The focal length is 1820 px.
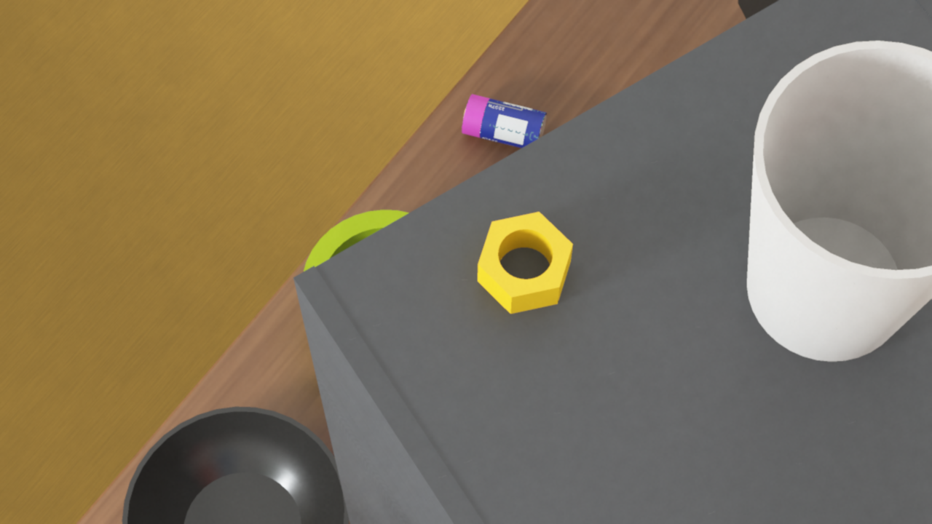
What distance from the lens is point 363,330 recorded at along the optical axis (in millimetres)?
696

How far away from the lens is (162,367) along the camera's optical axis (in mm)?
1983

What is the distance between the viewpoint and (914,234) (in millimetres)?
681

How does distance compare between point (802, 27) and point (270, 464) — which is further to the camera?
point (270, 464)

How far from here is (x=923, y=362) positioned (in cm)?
69.0

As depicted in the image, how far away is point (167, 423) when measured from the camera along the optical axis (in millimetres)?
1106

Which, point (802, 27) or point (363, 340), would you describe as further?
point (802, 27)

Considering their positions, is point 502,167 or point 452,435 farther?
point 502,167

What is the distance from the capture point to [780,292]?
644 mm

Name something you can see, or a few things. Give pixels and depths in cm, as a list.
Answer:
- battery (502, 121): 116.0 cm
- cup (844, 199): 69.8 cm

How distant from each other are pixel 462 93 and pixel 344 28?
979mm

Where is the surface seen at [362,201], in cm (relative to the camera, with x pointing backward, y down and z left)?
(-116.5, -3.9, 6.6)

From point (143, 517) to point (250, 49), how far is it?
1.155 m

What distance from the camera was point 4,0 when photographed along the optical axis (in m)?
2.168

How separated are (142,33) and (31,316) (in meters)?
0.371

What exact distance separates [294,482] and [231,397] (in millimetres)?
71

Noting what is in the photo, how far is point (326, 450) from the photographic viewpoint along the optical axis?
106.1 centimetres

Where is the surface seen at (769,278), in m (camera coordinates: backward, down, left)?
(-0.645, 0.006, -0.107)
